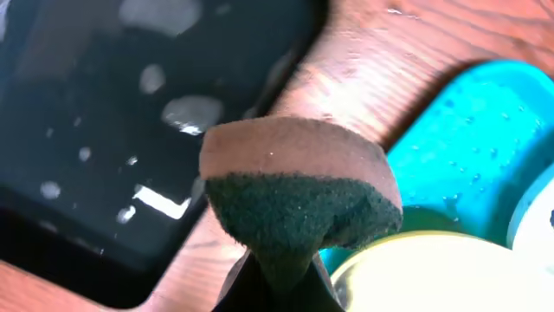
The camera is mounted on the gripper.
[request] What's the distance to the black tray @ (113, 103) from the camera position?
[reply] 199 mm
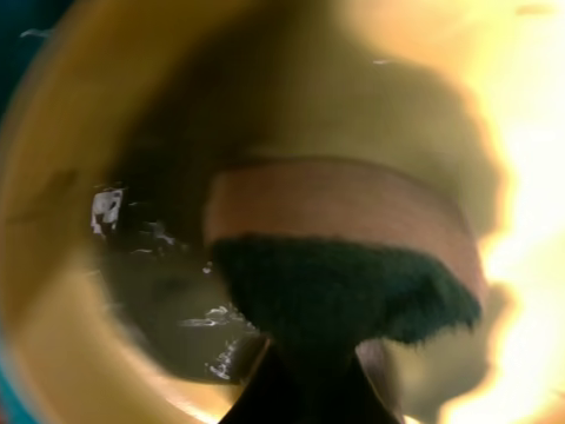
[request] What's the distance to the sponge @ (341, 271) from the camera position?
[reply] 77 mm
